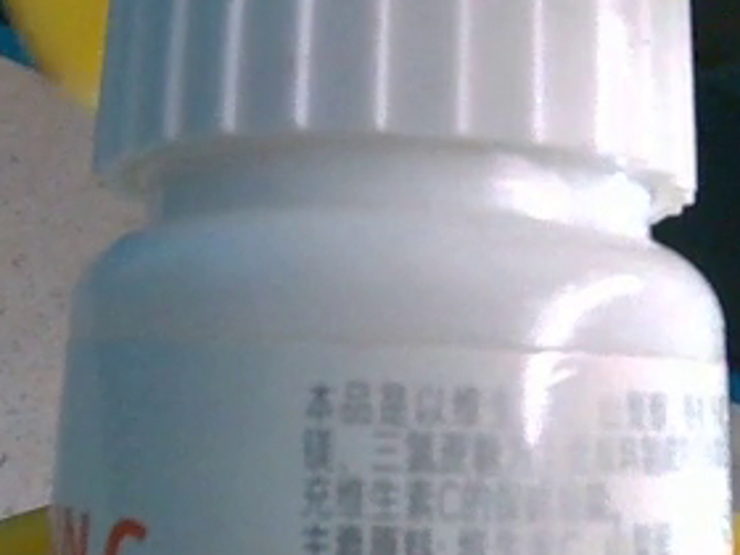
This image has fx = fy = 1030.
1. Which has the lower depth value, the bottle at (403, 442) or the surface at (17, 173)?
Looks like the bottle at (403, 442).
2. What's the spatial distance between the bottle at (403, 442) and the ribbed white cap at (397, 33)?
~21 mm
3. Which has the larger depth value, the surface at (9, 329) or the ribbed white cap at (397, 33)?
the surface at (9, 329)
4. Next, the distance between the surface at (640, 413) and the surface at (9, 329).
I get 449 mm.
5. From the camera's point of view, which is nearer: the surface at (43, 344) or the surface at (447, 299)?
The surface at (447, 299) is closer.
6. Distance of the surface at (640, 413) from the lens?
About 55 mm.
7. How far does the camera sit from the surface at (424, 268)?
Depth: 51 mm.
8. For this image, determine the depth of the surface at (561, 318).
Looks like 53 mm.
